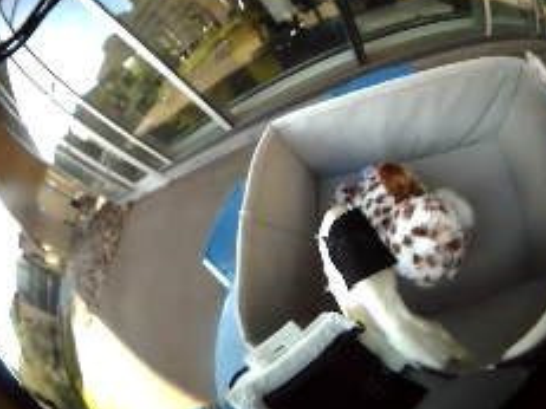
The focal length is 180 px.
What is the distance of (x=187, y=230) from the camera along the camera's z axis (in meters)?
1.728

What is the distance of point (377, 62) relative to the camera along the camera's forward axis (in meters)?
0.851

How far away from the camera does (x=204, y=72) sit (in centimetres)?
110.9

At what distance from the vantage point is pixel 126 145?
183.4 cm

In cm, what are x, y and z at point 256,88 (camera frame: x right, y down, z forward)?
(-14.0, -96.5, 130.1)

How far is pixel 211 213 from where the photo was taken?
1.619 m

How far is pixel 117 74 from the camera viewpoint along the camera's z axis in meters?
0.970

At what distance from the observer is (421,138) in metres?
0.175

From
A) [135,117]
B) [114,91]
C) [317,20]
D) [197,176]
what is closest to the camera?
[317,20]

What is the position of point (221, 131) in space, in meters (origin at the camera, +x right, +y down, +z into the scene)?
(-0.513, -0.702, 1.611)

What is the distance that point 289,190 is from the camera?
0.229 m

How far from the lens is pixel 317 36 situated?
892mm

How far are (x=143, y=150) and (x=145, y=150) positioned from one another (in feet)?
0.129

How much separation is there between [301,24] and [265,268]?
1.424 m

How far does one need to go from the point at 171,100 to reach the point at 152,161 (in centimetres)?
117.3

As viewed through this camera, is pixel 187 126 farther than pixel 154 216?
No

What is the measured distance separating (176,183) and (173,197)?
0.238 meters

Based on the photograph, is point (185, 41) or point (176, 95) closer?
point (185, 41)

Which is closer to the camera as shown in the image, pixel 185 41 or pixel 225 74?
pixel 185 41

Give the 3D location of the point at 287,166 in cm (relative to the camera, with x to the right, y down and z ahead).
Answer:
(1.9, -4.8, 22.8)

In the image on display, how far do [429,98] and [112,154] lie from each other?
3.207 m

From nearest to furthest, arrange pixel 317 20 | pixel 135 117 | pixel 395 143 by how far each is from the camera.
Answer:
pixel 395 143
pixel 317 20
pixel 135 117

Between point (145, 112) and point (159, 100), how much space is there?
0.262 metres
